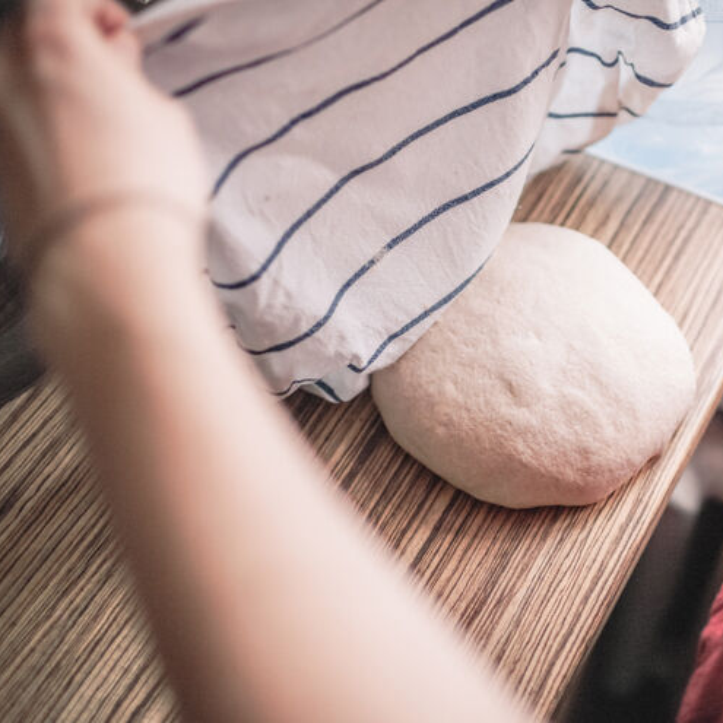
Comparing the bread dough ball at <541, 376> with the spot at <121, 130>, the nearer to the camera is the spot at <121, 130>.
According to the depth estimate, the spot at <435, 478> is 0.638 m from the camera.
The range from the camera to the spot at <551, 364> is 0.625 m.
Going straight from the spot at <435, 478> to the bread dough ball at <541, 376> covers 0.090 m.
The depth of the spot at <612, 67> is 0.659 m.
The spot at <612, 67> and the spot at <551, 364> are 0.192 m apart.
